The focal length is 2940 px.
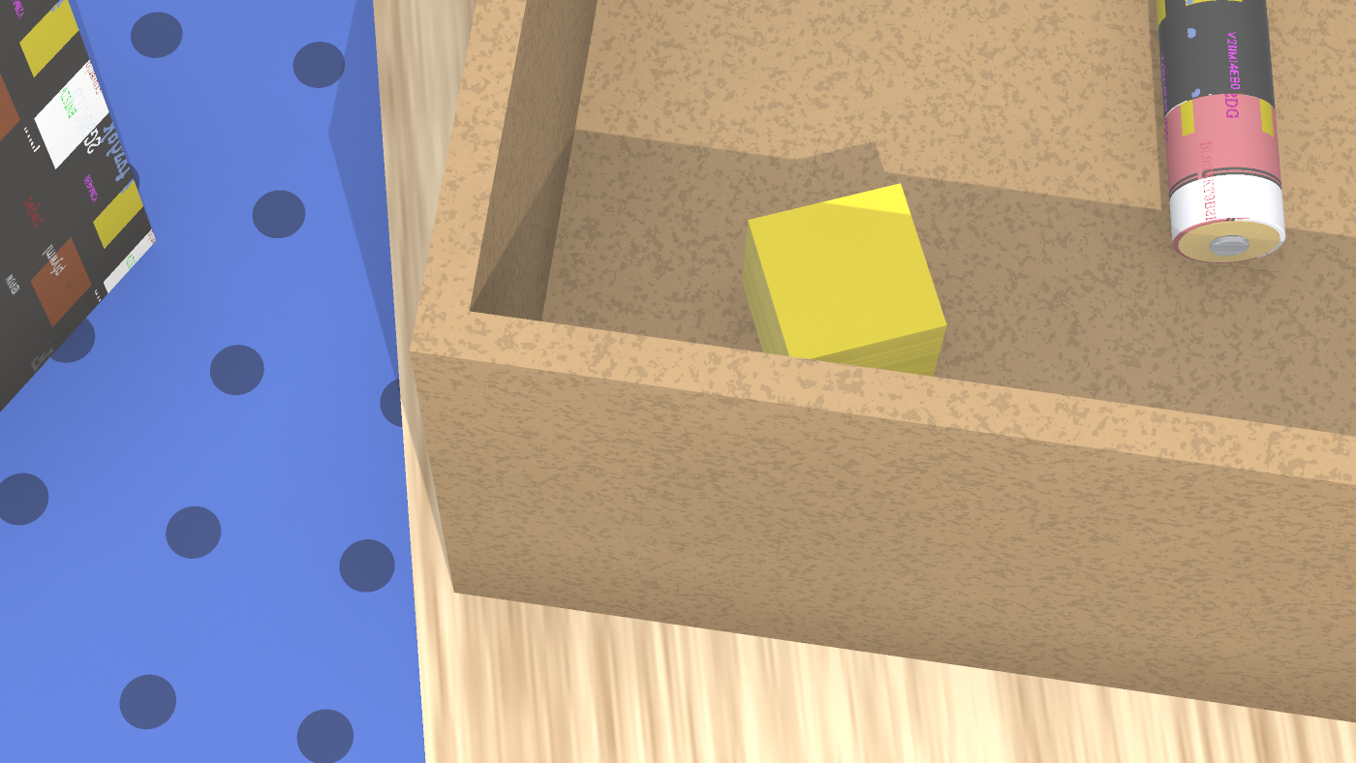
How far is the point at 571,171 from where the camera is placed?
0.57 meters

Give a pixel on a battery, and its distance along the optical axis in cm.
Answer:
(1220, 130), 55.1 cm

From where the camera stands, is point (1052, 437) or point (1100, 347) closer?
point (1052, 437)

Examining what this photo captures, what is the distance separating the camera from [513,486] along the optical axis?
47.9 centimetres

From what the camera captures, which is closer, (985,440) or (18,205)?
(985,440)

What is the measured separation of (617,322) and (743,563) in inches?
2.95

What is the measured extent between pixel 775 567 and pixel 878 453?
6.4cm

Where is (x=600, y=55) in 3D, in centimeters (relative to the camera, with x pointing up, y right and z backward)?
(6.4, -1.5, -57.7)

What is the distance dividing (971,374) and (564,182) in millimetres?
86

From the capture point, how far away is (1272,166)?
0.55 meters

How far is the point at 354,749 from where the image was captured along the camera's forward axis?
53.0cm

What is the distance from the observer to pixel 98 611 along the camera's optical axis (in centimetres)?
53.8

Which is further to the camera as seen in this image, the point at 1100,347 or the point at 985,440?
the point at 1100,347

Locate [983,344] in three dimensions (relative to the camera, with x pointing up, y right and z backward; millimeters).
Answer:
(7, 58, -557)

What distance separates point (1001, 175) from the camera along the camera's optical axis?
1.868 feet

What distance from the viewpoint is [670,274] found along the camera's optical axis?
56.1 centimetres

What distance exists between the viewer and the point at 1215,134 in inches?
21.68

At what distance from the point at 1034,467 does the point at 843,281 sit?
101mm
